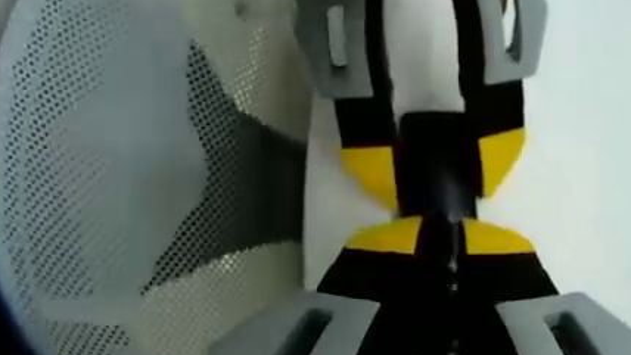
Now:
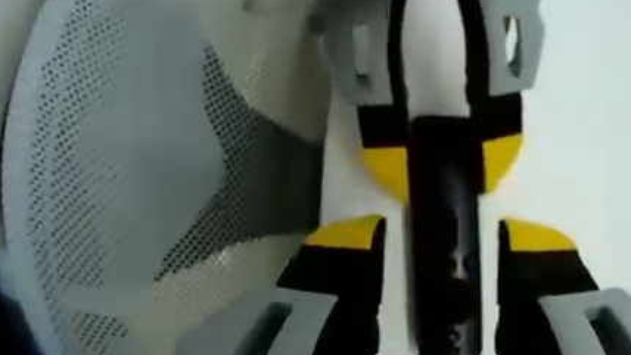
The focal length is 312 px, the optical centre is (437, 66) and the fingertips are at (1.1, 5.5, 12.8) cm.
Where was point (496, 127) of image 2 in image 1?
[494, 121]
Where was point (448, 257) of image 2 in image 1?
[447, 267]
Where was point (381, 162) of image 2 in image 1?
[364, 164]
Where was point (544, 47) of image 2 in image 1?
[547, 29]
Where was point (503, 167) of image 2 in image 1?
[504, 167]
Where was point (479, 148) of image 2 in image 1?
[476, 146]
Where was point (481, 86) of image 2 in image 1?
[476, 74]
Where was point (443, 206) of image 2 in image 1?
[437, 212]
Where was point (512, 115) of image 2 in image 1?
[512, 108]
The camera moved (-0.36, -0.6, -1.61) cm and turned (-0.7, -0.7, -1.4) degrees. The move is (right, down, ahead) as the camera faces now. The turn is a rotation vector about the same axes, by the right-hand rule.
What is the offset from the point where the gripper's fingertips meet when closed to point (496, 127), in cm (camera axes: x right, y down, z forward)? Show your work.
In image 1: (494, 121)
Lens distortion: small
Without the rotation = (494, 121) rotated by (0.7, 0.7, 1.4) degrees = (497, 119)
Parallax in y = 119 - 127 = -8 px, too small to triangulate
Depth by eye ~ 14.2 cm
Right of the camera = (x - centre x) * depth / focal length = (496 - 437) * 14.2 / 312 = 2.7 cm
Down from the camera = (y - centre y) * depth / focal length = (127 - 66) * 14.2 / 312 = 2.8 cm
From the fingertips = (right, down, depth) - fingertips = (2.7, 2.8, 14.2) - (1.1, 5.5, 12.8) = (1.6, -2.7, 1.4) cm
Between the fingers? no
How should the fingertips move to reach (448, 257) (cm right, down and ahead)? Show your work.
In image 1: (447, 267)
Lens distortion: too large to triangulate
Depth by eye ~ 14.8 cm
Right of the camera ~ 0.6 cm
Down from the camera ~ 10.4 cm
From the fingertips = (right, down, depth) - fingertips = (0.6, 10.4, 14.8) - (1.1, 5.5, 12.8) = (-0.5, 4.9, 2.0) cm
Between the fingers? no
